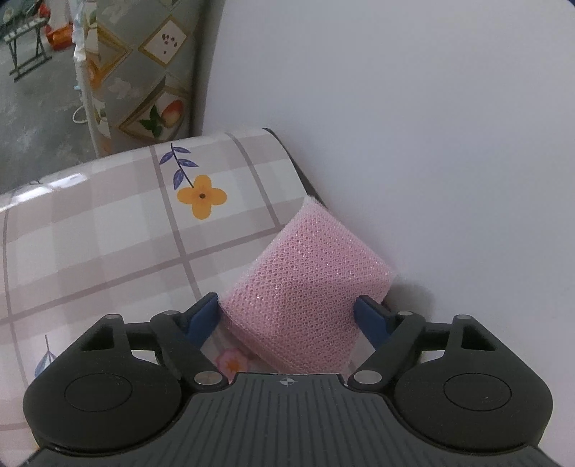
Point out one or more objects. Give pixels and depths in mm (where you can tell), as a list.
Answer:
- white wall (431, 126): 131 mm
- pink mesh sponge (306, 287)

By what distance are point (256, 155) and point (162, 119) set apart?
0.964ft

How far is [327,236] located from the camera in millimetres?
147

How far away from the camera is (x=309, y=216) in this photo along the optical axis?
0.15 m

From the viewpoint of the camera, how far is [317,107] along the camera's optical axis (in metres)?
0.20

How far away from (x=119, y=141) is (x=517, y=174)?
520 mm

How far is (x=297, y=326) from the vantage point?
5.01 inches

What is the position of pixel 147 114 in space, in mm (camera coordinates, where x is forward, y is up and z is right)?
(365, 203, -229)

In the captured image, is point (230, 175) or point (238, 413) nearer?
point (238, 413)

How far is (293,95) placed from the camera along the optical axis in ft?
0.73

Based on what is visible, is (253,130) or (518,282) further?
(253,130)

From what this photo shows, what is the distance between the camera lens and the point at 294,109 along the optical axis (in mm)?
230

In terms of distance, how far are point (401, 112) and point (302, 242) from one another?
102 mm

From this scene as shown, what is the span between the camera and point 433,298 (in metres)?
0.16

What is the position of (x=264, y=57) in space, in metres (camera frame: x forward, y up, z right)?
(0.238, 0.191, -0.025)

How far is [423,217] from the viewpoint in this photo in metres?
0.16

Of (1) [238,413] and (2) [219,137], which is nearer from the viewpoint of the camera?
(1) [238,413]

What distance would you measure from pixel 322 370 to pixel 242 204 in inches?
4.77
